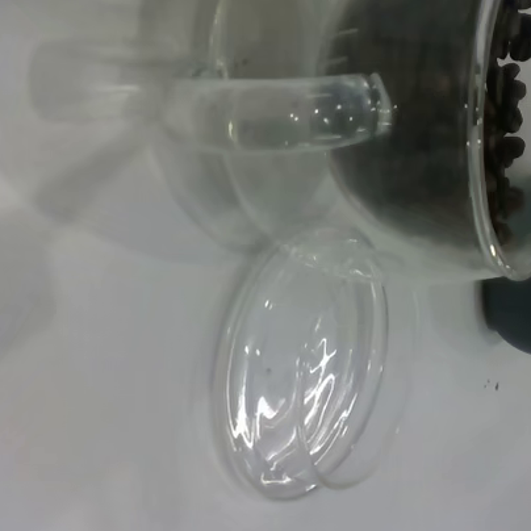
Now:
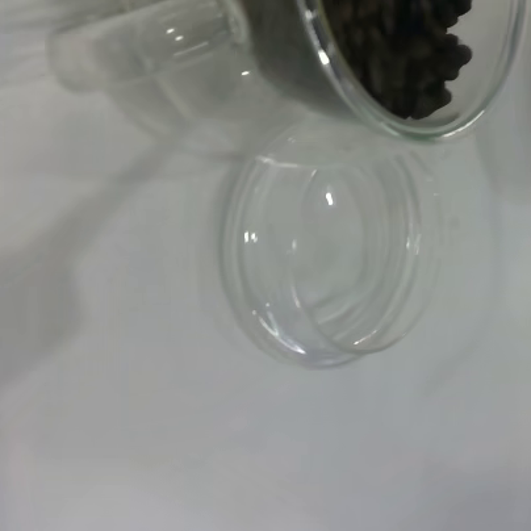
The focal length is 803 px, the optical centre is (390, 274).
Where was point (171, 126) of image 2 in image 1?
[203, 205]
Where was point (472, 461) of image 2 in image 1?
out of view
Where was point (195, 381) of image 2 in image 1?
[156, 505]
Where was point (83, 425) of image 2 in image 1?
out of view
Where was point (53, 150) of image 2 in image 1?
[90, 205]
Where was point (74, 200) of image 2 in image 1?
[95, 267]
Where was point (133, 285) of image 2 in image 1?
[126, 379]
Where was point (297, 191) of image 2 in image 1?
[294, 299]
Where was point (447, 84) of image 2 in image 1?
[515, 221]
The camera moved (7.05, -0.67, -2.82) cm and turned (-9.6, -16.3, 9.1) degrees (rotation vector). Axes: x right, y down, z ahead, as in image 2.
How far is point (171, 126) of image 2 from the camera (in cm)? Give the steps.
In image 1: (203, 205)
Lens distortion: small
Without the rotation = (203, 205) rotated by (9.6, 16.3, -9.1) degrees = (413, 82)
Shift in x = 413 − 171 = 242 px
Pixels from centre = 413 − 390 = 23 px
Depth = (focal length × move right − pixels from centre × move ahead) / shift = (803 × 7.05 − 23 × (-2.82)) / 242 = (5661.15 − (-64.86)) / 242 = 5726.01 / 242 = 23.7 cm
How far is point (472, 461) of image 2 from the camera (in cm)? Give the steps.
In image 1: out of view, so can't triangulate
Estimated depth ≈ 37.3 cm
